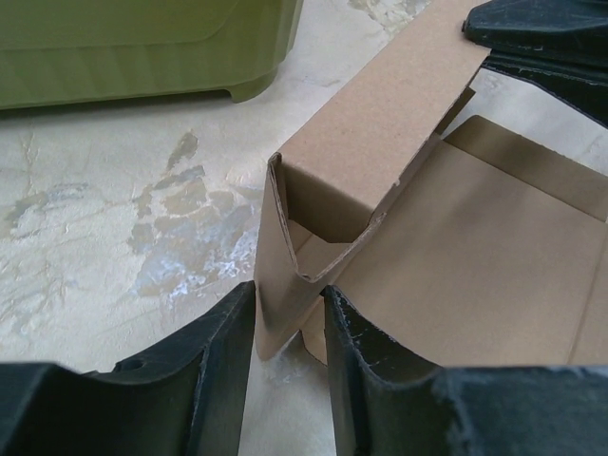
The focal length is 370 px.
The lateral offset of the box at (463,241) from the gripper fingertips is 4 inches to the right.
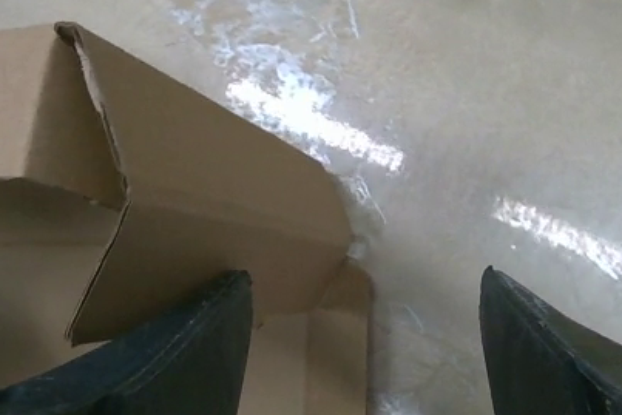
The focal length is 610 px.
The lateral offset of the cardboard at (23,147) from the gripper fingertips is 2 inches to the left.
